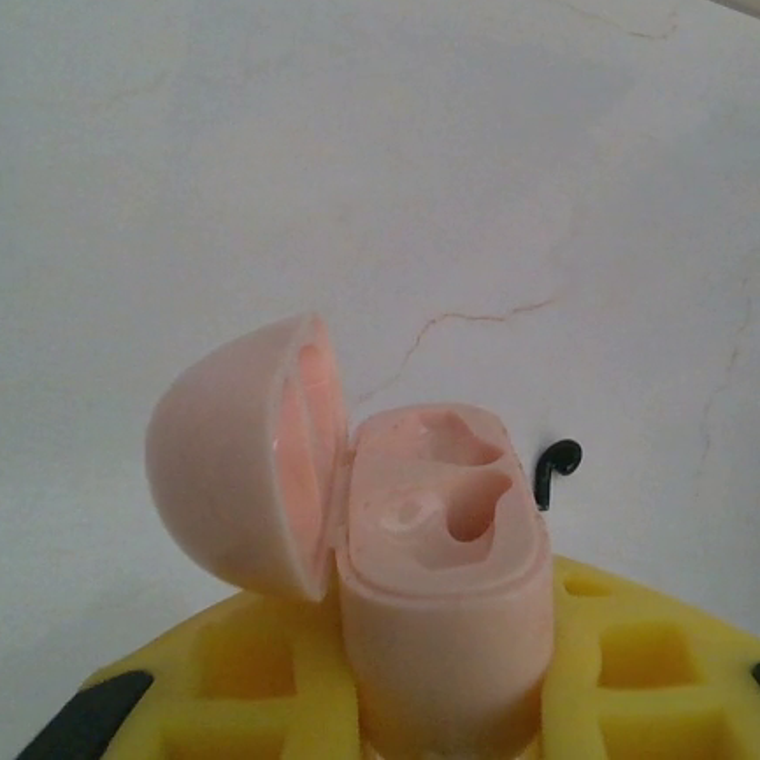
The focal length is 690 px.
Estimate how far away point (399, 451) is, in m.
0.083
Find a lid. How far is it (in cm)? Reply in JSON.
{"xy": [248, 434], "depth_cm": 6.4}
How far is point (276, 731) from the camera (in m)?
0.060
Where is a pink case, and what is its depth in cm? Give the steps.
Position in the image: (423, 513)
Endpoints: (215, 353), (539, 689)
Apparent span = sqrt((539 - 215)^2 + (689 - 353)^2) = 467 px
Actual span: about 4.7 cm
Distance = focal length * actual span / apparent span = 690 * 4.7 / 467 = 6.9 cm
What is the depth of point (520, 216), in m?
0.354
